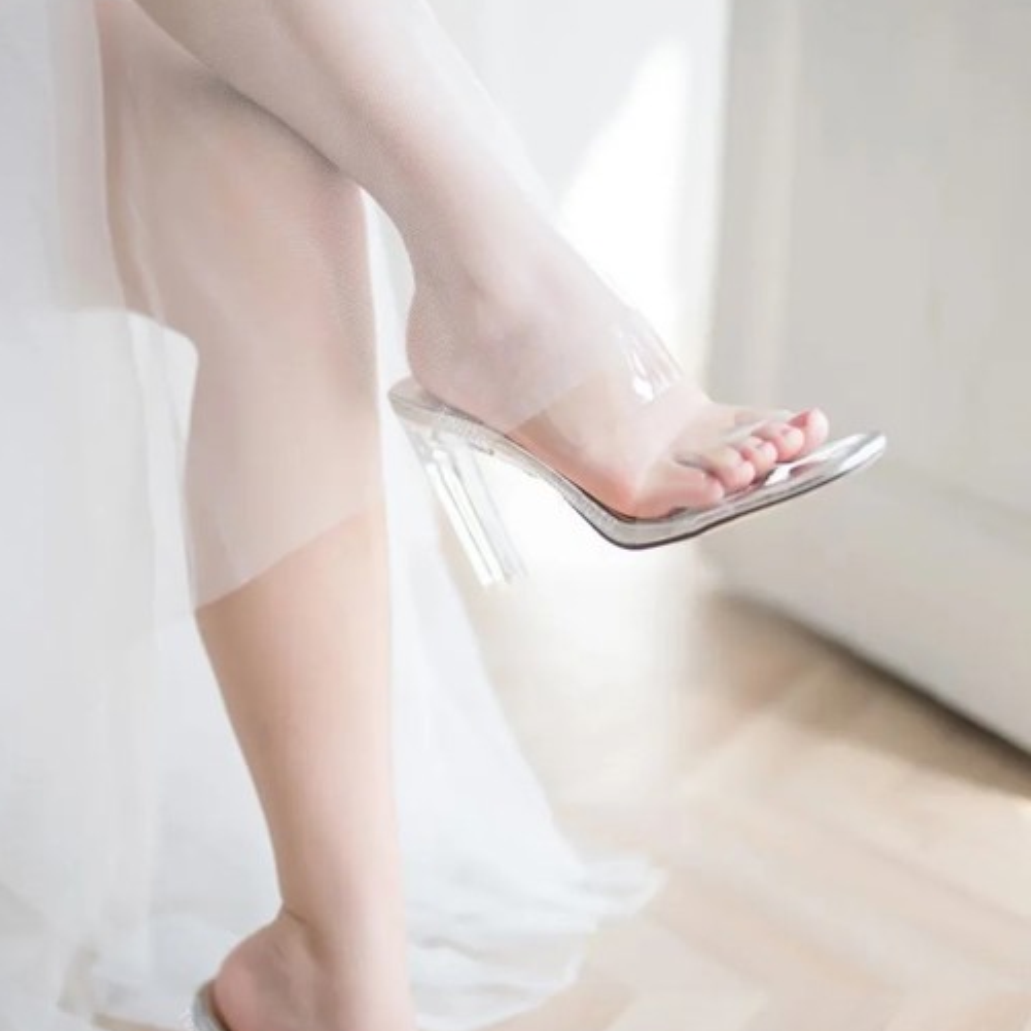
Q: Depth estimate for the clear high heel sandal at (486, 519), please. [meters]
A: 1.195 m
